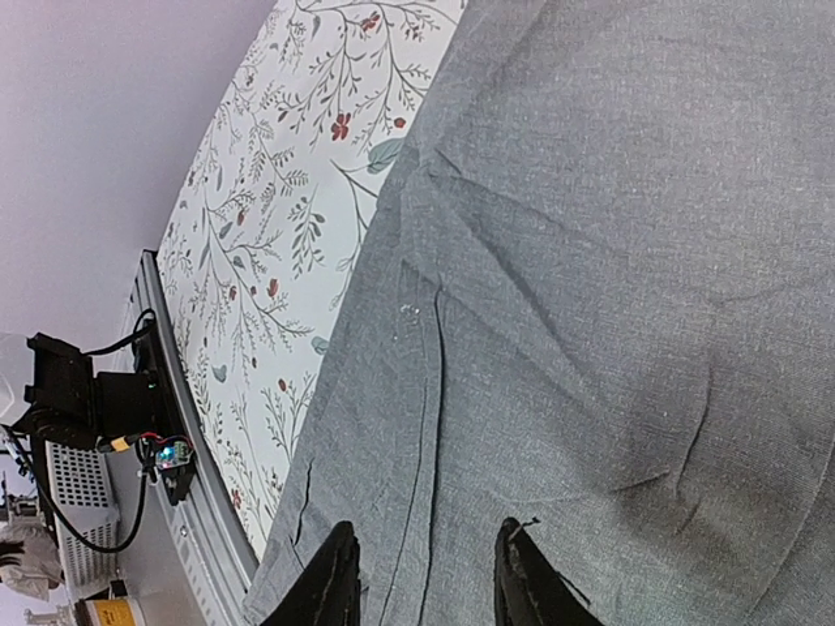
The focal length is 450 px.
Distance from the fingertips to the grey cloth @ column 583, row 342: 7 cm.
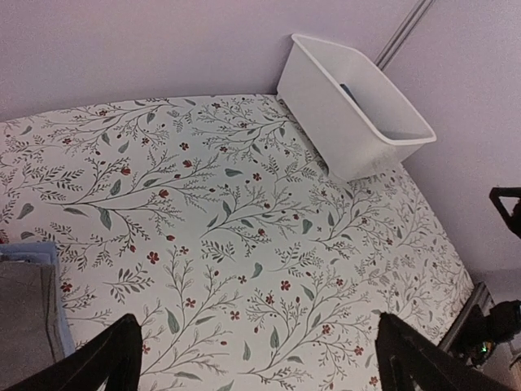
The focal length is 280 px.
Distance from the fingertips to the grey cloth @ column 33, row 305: 26 cm.
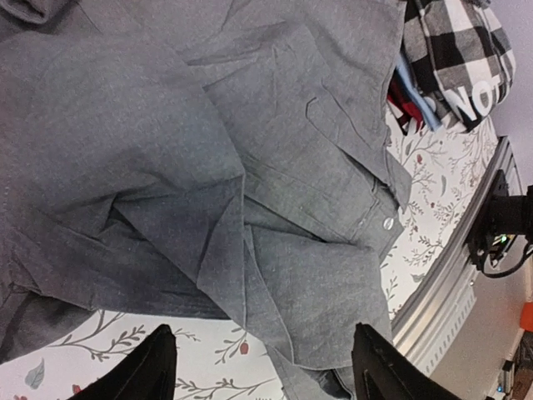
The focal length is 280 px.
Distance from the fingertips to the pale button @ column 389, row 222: 19 cm.
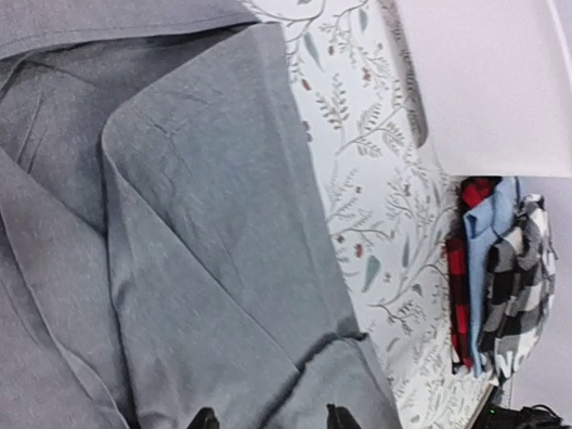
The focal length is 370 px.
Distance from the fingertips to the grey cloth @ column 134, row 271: 9 cm.
